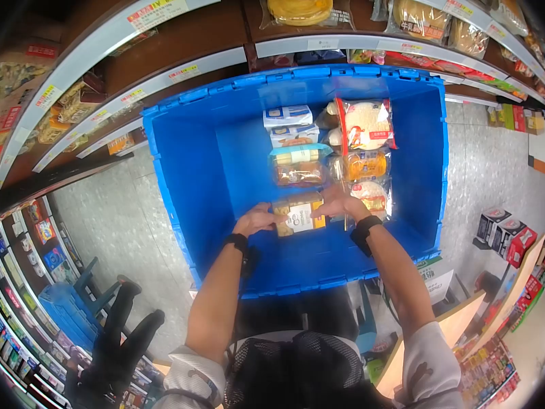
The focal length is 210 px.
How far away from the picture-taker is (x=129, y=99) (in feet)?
1.12

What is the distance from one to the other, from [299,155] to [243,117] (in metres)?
0.25

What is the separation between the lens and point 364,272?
0.40m

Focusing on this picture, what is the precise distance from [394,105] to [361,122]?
0.12 meters

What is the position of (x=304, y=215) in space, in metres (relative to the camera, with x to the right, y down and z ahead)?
(0.083, 0.029, 0.536)

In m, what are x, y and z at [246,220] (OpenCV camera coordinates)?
(-0.055, 0.033, 0.437)

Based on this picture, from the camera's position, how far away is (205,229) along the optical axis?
49.4 centimetres

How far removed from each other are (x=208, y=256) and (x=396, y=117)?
1.948ft

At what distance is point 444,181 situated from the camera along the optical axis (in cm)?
34.4

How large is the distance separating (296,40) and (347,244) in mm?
485

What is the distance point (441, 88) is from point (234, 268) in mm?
545

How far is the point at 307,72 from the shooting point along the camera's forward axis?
10.64 inches

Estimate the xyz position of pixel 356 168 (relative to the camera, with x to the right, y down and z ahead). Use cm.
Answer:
(22.2, -9.6, 51.7)

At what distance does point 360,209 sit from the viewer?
0.38 meters

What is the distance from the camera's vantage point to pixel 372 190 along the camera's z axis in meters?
0.53

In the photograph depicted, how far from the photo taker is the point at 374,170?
51.7 cm

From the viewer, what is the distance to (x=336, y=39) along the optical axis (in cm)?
29.9
